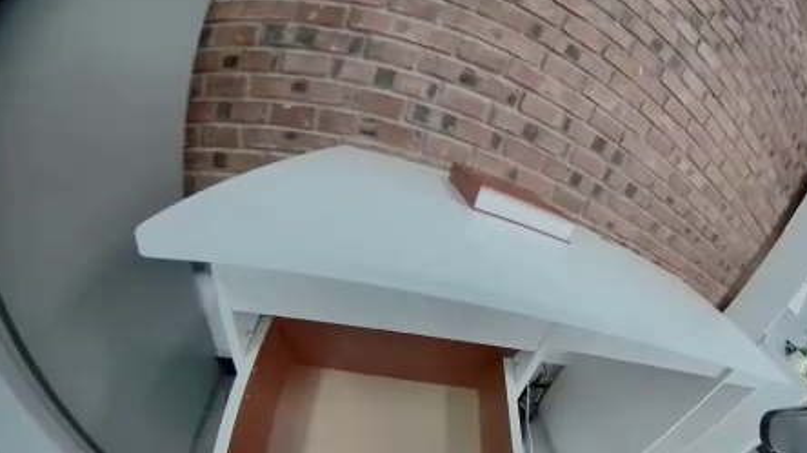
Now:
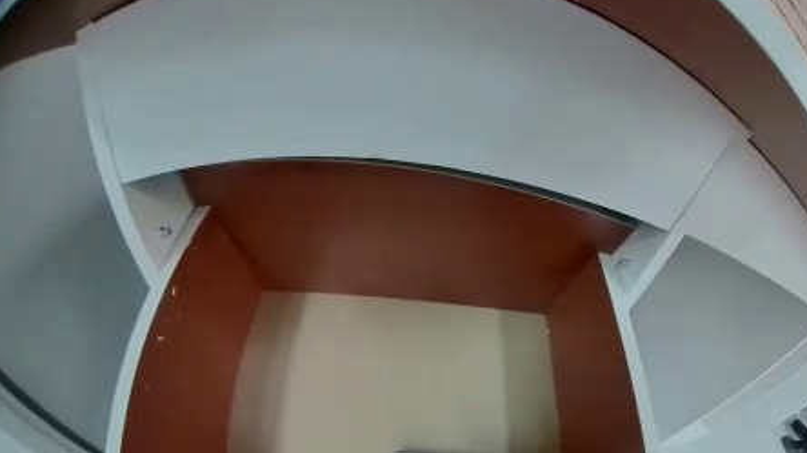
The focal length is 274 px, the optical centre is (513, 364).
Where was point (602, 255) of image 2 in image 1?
[505, 359]
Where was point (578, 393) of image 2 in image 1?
[491, 440]
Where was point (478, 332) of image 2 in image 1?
[432, 399]
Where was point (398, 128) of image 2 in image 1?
[392, 317]
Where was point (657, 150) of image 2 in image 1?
[517, 317]
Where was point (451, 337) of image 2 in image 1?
[414, 402]
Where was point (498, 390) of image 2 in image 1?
[443, 437]
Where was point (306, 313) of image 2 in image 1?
[322, 382]
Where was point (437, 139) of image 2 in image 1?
[409, 322]
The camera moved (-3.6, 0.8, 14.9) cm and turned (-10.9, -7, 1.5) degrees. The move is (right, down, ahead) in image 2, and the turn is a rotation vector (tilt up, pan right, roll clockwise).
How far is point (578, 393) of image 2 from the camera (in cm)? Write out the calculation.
In image 1: (491, 440)
Lens distortion: small
Without the rotation = (491, 440) rotated by (10.9, 7, -1.5) degrees = (526, 386)
Disparity in x = 526 − 578 = -52 px
Pixels from centre = 526 − 513 = 13 px
Depth = (focal length × move right − pixels from centre × move ahead) / disparity = (274 × (-3.6) − 13 × 14.9) / (-52) = (-986.4 − 193.7) / (-52) = -1180.1 / (-52) = 22.7 cm
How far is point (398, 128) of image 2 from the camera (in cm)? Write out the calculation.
In image 1: (392, 317)
Lens distortion: too large to triangulate
Depth by eye ≈ 8.3 cm
